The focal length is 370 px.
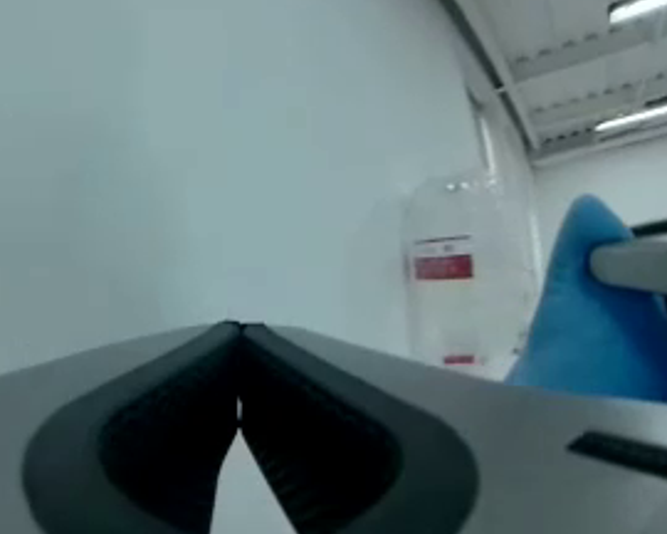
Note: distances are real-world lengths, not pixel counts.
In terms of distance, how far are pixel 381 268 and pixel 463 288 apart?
0.200 m

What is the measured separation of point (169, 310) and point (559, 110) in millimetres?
5596

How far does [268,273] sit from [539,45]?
373.1cm

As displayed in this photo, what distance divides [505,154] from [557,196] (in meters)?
2.293

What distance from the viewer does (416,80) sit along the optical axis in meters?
1.352

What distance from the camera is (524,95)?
4.102 meters

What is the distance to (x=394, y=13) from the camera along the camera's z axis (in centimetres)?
126.6

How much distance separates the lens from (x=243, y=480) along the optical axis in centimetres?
55.9

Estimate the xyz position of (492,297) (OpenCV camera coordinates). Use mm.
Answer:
(394, 87, 967)

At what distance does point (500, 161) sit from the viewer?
3.592 metres

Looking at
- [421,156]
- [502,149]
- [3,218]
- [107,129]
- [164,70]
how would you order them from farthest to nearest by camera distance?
1. [502,149]
2. [421,156]
3. [164,70]
4. [107,129]
5. [3,218]

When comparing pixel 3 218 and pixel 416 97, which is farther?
pixel 416 97

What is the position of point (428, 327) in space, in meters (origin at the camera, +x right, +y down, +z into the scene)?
(0.239, 0.156, 1.001)

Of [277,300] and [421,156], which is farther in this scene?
[421,156]

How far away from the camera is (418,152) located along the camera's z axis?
1256 mm

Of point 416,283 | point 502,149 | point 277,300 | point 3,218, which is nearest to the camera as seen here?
point 3,218

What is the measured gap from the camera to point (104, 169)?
1.183 feet

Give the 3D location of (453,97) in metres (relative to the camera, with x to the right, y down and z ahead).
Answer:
(0.670, -0.849, 1.859)

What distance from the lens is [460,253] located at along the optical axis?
92.6cm

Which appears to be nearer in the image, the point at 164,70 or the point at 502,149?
the point at 164,70

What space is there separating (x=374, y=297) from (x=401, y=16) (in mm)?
1196

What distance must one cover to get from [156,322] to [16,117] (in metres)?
0.288

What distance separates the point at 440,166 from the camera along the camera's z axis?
4.782 ft
